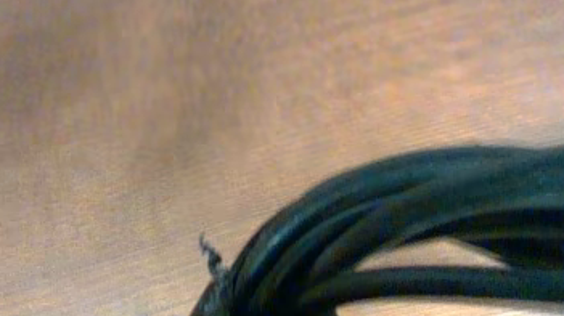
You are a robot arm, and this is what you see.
lens-to-point [257, 82] distance - 24.8 cm
true distance point [74, 12] to point [257, 82] - 10.7 cm
point [286, 108] depth (from camera) - 24.5 cm
camera range to point [420, 143] - 23.3 cm
lens-to-point [465, 64] distance - 23.2 cm
camera depth of point [257, 145] - 24.7 cm
camera-to-point [74, 12] distance - 26.8 cm
camera-to-point [188, 130] distance - 25.3 cm
